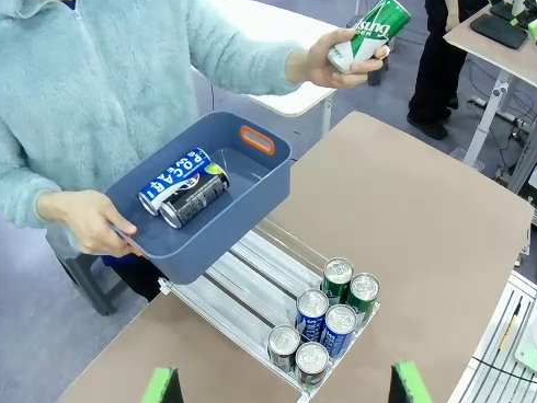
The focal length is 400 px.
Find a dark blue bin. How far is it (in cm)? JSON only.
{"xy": [254, 156], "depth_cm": 73.0}
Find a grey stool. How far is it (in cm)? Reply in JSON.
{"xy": [77, 263], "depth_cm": 142.6}
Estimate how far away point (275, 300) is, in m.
0.79
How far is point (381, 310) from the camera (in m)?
0.78
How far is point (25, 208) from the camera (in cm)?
54.5
